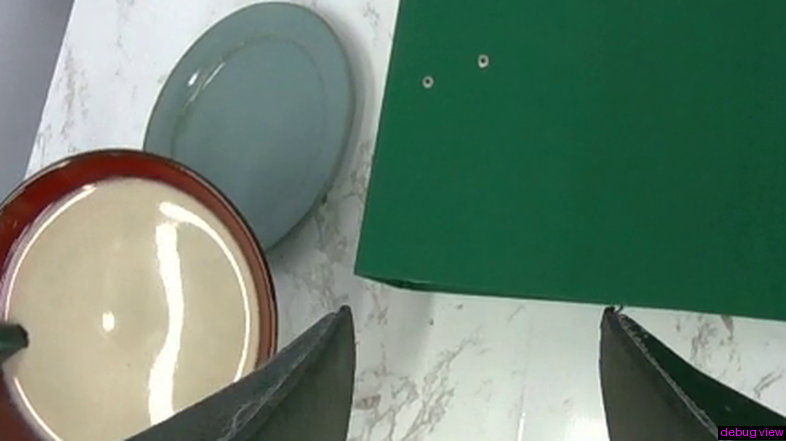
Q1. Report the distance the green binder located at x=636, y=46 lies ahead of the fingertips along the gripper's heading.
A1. About 0.258 meters along the axis.

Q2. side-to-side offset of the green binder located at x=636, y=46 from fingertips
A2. 0.088 meters to the right, approximately.

